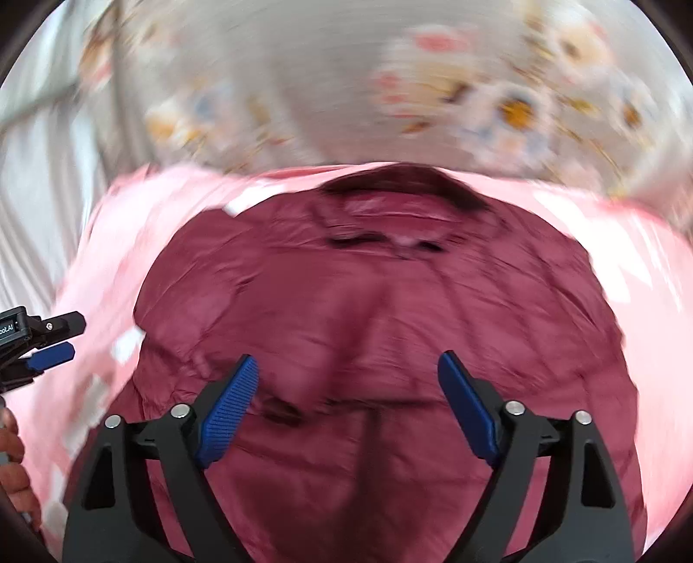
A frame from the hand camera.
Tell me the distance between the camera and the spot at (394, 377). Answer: 189 millimeters
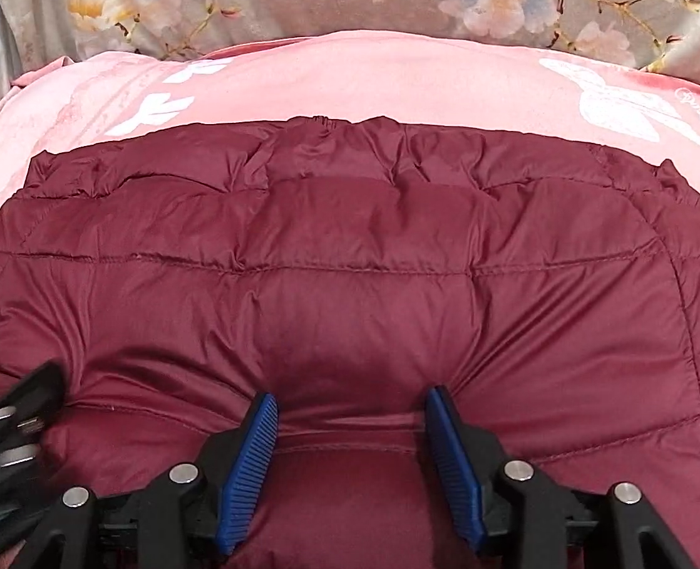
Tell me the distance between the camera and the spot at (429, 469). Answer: 98 millimeters
